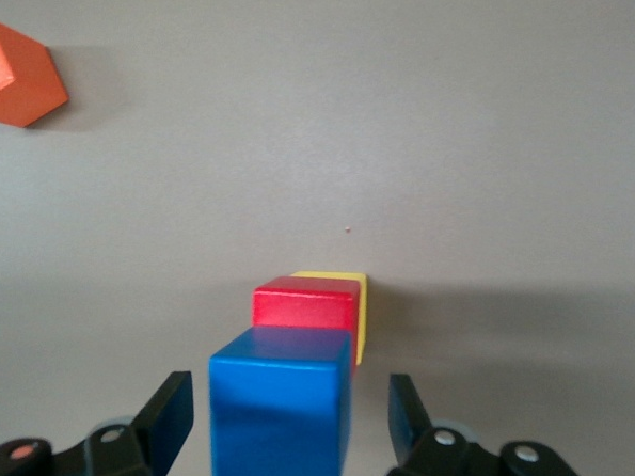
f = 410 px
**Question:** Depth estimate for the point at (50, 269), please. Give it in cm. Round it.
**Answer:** 33 centimeters

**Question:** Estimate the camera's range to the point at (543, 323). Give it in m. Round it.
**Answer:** 0.27 meters

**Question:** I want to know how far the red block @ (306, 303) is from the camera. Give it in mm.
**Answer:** 194 millimeters

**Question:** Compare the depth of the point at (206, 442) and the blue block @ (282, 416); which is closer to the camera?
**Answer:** The blue block @ (282, 416)

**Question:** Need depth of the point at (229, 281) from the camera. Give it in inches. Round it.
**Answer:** 12 inches

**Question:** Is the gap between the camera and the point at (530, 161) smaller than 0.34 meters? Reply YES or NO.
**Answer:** YES

